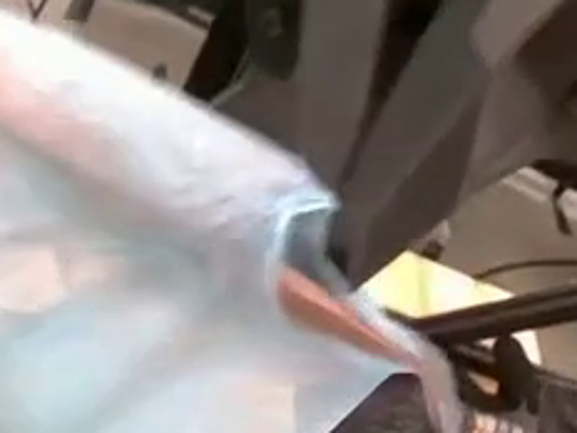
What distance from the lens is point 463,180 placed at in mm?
121

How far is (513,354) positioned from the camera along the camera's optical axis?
1.949ft

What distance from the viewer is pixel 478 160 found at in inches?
4.89

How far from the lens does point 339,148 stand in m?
0.106

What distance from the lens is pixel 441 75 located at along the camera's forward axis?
10.9 cm

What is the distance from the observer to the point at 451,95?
0.108 m

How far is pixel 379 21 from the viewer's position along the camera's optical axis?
114 millimetres

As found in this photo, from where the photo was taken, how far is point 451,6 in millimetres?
114

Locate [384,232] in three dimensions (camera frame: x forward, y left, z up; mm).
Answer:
(105, -13, -2)

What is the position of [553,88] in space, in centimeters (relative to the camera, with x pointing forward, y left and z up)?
(14.0, -4.7, 2.3)

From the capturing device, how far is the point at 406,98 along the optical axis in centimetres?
10.8
